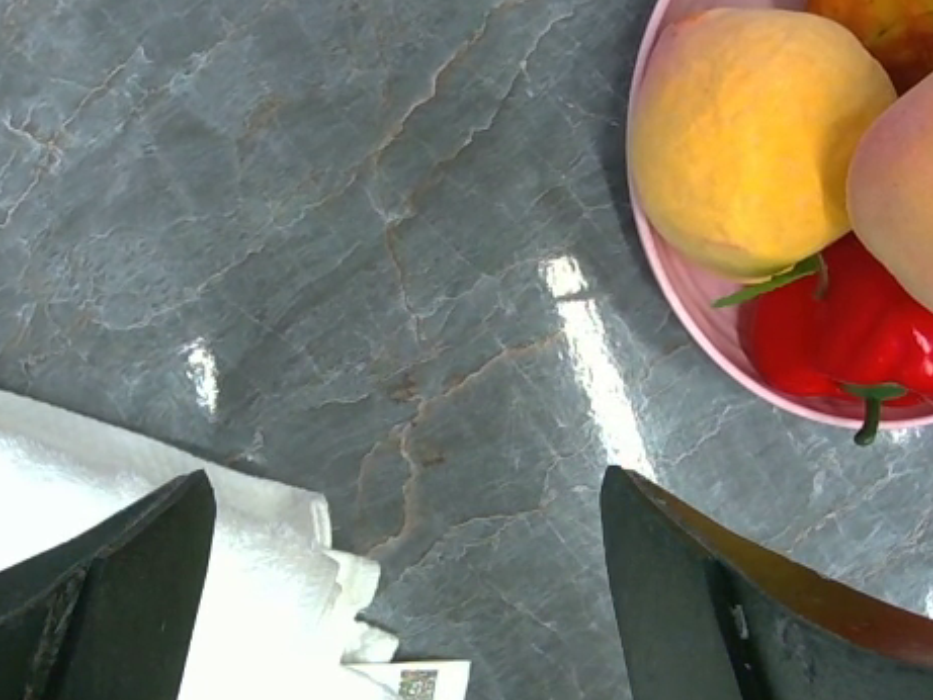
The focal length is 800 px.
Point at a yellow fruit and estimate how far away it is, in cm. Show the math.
Pixel: (755, 104)
Edge pixels: (704, 265), (796, 12)
Apparent span = sqrt((796 - 704)^2 + (265 - 12)^2) = 269 px
Real span: about 7.2 cm
Distance from the camera = focal length * real span / apparent span = 800 * 7.2 / 269 = 21.4 cm
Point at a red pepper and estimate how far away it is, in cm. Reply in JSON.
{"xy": [840, 332], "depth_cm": 24.2}
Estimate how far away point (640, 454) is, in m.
0.299
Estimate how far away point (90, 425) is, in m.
0.264
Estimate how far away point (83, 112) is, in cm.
25.8
